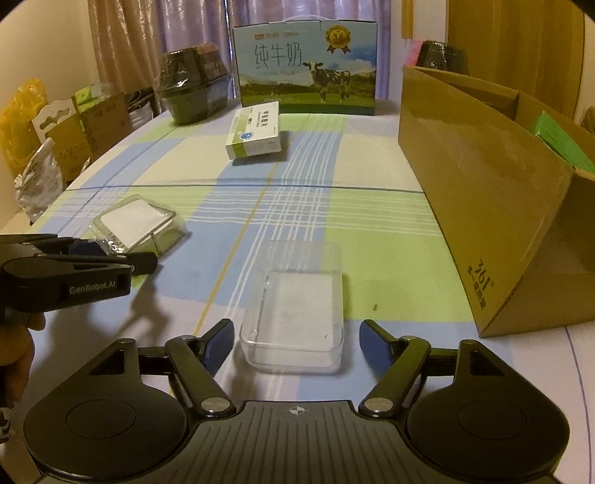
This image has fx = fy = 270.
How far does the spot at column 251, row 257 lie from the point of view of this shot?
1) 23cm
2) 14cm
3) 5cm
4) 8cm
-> 1
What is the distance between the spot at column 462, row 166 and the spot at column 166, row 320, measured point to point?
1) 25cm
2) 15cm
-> 1
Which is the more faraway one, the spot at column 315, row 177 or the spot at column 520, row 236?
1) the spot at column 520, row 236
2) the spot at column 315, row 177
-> 2
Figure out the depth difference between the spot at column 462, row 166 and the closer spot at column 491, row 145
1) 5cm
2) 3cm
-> 1
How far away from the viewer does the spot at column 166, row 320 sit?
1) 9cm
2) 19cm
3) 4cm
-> 2
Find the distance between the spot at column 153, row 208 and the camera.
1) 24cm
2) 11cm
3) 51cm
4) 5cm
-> 1
